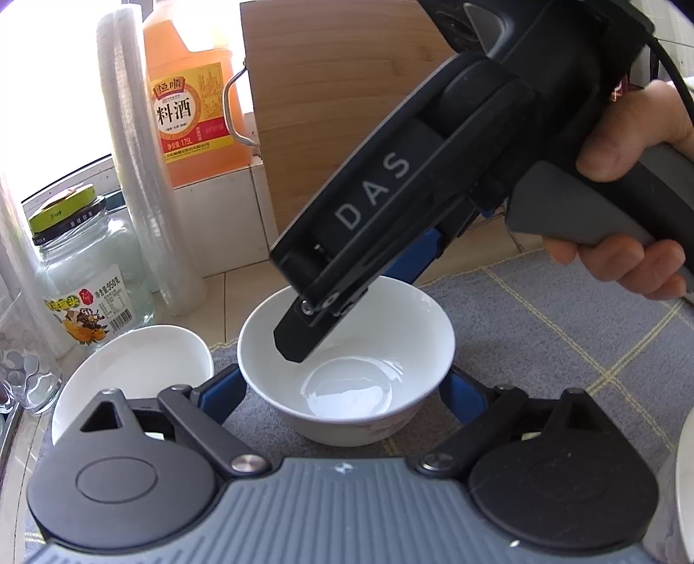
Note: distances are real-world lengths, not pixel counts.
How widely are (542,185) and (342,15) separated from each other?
0.909ft

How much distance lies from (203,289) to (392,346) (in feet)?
0.675

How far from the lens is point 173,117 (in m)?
0.256

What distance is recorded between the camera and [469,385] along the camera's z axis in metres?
0.115

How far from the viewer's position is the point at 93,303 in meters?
0.206

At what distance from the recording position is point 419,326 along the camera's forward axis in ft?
0.579

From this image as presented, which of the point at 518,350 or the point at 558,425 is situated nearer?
the point at 558,425

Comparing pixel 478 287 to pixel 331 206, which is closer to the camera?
pixel 331 206

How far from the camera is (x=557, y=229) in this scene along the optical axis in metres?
0.099

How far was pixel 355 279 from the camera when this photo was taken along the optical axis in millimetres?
78

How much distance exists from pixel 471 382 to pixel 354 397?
0.076 meters

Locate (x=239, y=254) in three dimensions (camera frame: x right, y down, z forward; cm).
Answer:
(-11.6, -4.0, 34.6)

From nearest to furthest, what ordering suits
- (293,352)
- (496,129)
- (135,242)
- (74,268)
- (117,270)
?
(496,129) → (293,352) → (74,268) → (117,270) → (135,242)

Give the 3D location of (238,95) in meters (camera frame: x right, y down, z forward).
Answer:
(-0.104, -0.194, 0.265)

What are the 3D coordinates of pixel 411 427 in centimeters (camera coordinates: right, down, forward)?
(3.7, 7.5, 16.5)

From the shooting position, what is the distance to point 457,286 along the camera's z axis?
26.6 cm

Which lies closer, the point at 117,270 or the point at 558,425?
the point at 558,425

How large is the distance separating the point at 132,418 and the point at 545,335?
0.813 feet

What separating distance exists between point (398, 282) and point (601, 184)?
12.9cm

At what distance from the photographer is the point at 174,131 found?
0.263 meters

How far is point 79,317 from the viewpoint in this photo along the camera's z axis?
20.3 centimetres

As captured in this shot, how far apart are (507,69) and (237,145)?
293 millimetres

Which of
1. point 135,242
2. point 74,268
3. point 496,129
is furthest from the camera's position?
point 135,242
